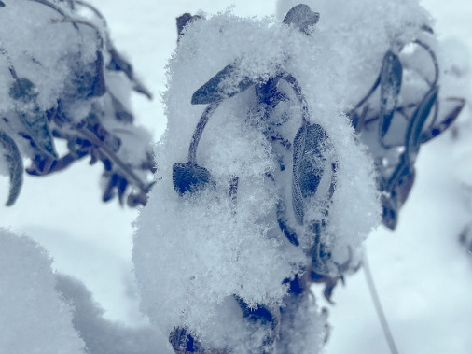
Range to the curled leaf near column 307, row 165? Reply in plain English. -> The curled leaf near column 307, row 165 sits about 0.24 meters away.
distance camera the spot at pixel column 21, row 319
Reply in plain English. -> 0.26 meters, roughly.
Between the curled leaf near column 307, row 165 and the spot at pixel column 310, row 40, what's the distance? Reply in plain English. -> Roughly 0.05 meters.
